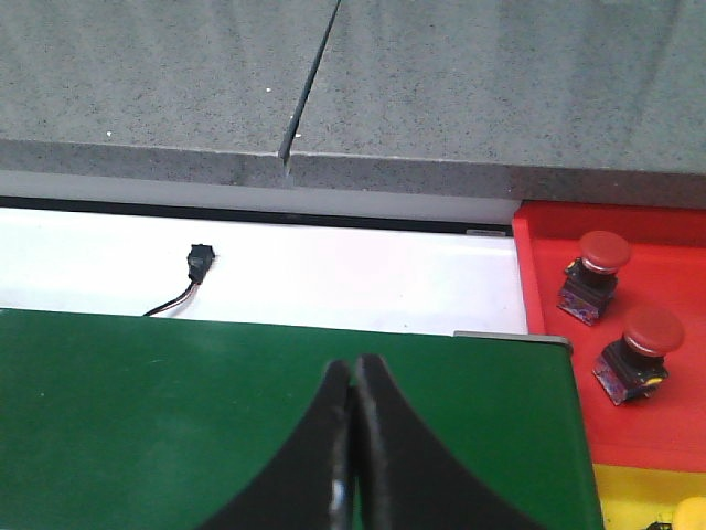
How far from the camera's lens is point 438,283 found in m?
0.499

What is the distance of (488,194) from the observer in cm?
49.2

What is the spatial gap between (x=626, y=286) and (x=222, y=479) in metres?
0.373

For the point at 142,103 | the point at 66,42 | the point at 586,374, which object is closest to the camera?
the point at 586,374

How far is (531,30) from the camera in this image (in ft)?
2.108

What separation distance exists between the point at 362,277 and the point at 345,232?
0.062 metres

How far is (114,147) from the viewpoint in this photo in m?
0.500

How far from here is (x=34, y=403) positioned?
0.353 m

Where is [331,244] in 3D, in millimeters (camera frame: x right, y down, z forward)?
(-25, -9, 537)

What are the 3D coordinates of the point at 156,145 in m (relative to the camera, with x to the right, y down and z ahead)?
(-0.184, -0.099, 0.497)

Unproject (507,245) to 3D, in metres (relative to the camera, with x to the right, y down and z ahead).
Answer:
(0.147, -0.008, 0.528)

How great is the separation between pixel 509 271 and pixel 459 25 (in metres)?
0.328

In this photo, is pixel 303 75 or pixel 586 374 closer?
pixel 586 374

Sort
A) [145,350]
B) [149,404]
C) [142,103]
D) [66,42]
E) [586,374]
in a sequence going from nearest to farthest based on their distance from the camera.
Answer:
[149,404]
[145,350]
[586,374]
[142,103]
[66,42]

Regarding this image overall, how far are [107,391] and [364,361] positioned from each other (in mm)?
304

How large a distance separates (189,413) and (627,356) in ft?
0.976

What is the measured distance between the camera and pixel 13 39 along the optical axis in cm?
66.9

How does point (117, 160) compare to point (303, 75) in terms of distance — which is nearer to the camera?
point (117, 160)

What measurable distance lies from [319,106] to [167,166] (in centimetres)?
15.8

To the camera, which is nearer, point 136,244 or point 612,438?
point 612,438

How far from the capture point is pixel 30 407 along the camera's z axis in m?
0.352

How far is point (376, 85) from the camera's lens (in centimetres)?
56.5

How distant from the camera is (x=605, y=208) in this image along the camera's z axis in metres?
0.489
